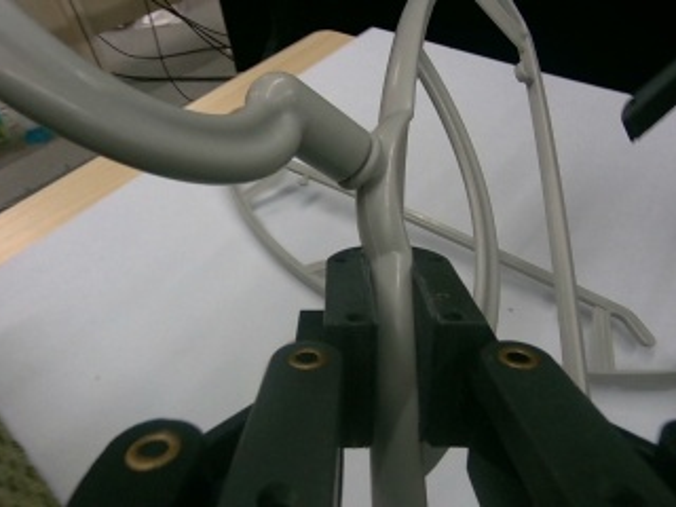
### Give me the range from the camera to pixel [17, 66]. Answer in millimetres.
55

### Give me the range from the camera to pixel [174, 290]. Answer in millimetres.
360

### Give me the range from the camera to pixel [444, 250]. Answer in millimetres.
373

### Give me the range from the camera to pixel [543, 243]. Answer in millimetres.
373

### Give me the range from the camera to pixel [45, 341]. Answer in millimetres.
337

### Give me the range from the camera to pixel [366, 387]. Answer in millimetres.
81

